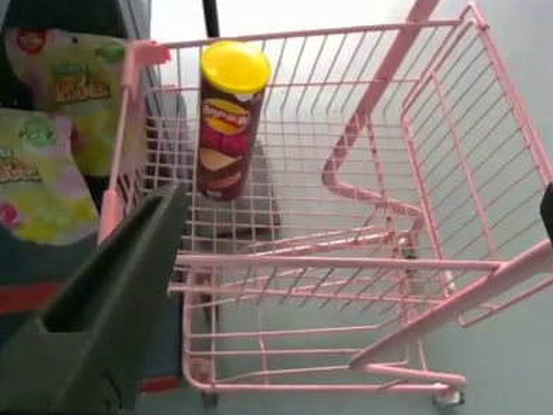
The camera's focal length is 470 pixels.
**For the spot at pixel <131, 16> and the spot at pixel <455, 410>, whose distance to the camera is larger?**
spot at pixel <455, 410>

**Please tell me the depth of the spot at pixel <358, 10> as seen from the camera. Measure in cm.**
192.8

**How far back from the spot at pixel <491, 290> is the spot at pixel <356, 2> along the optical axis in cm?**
152.0

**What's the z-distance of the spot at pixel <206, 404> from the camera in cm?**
105.0

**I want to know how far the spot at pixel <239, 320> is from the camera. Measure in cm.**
116.9

